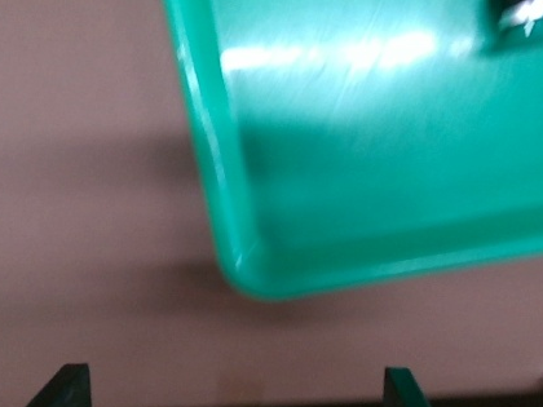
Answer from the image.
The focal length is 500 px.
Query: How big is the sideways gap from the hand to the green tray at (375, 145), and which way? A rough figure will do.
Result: right by 3 in
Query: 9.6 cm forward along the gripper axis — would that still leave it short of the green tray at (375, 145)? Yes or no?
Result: yes
